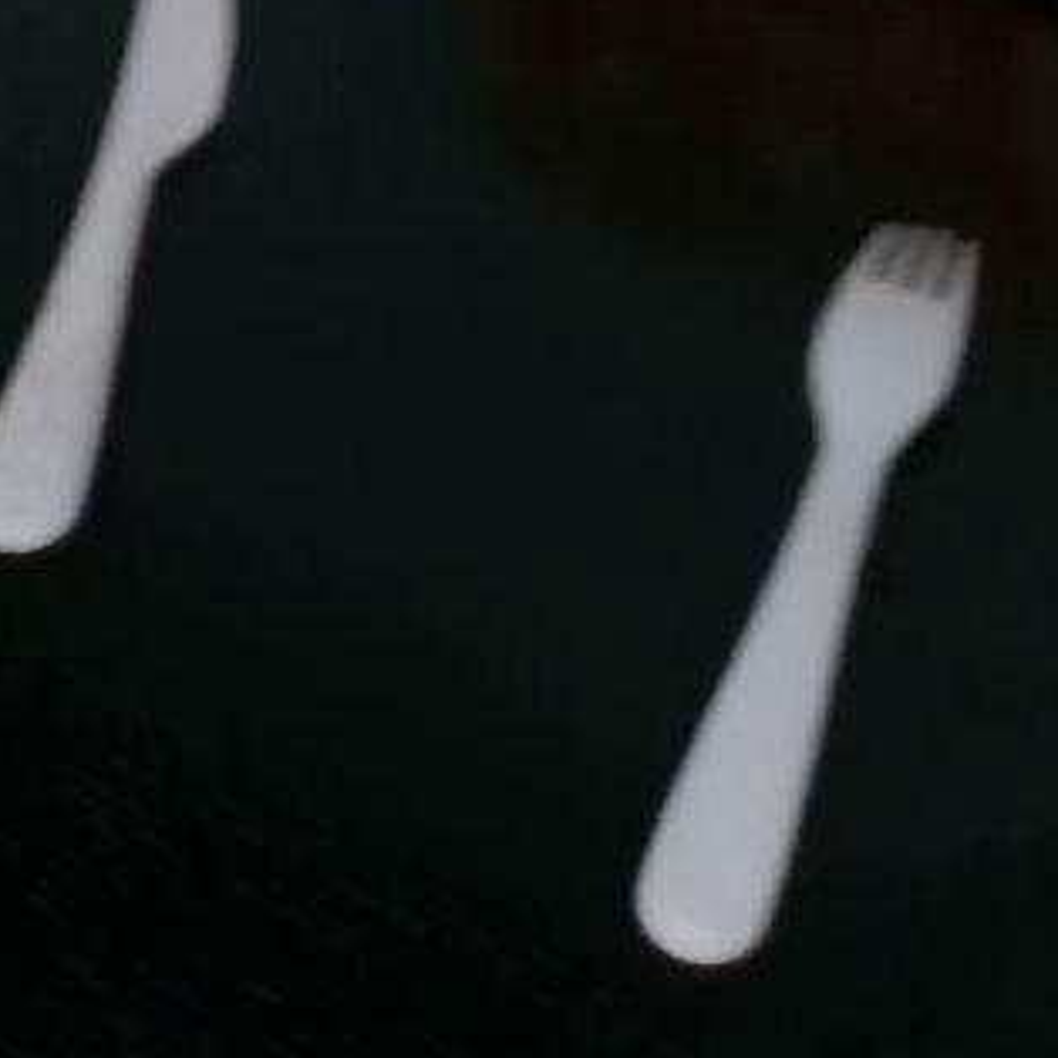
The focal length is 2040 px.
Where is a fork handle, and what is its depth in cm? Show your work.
Pixel: (726, 840)
Opposite edges: (719, 690), (825, 725)
Size in pixels = sqrt((825 - 719)^2 + (725 - 690)^2) = 112 px
Actual size ≈ 1.9 cm
Distance from the camera = focal length * actual size / size in pixels = 2040 * 1.9 / 112 = 34.6 cm
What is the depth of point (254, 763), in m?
0.362
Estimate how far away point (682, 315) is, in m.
0.404
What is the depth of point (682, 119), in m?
0.427
